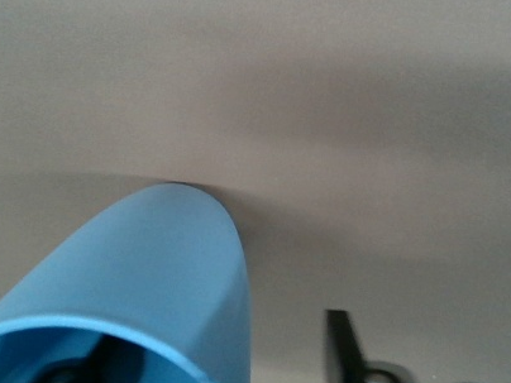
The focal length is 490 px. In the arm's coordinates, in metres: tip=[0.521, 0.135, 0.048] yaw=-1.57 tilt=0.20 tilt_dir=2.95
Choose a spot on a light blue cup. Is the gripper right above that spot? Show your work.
Light blue cup: at (149, 274)
Going straight down, the gripper lands at: (248, 258)
Error right in the picture ≈ -0.018 m
Error up in the picture ≈ 0.041 m, after correcting for the viewing angle (in raw pixels, the point is below the landing spot)
Picture right, in the arm's axes = (cos(yaw), sin(yaw)) = (cos(-1.57), sin(-1.57)) = (0.001, -1.000)
Picture up, in the arm's axes = (-sin(yaw), cos(yaw)) = (1.000, 0.001)
Move = error right * picture right + error up * picture up = -0.018 * (0.001, -1.000) + 0.041 * (1.000, 0.001) = (0.041, 0.018) m
Goal = tip + move = (0.521, 0.135) + (0.041, 0.018) = (0.562, 0.153) m
Length of the move = sqrt(0.041^2 + 0.018^2) = 0.045 m
Lined up (within 0.02 m)? 0.045 >= 0.02, so no
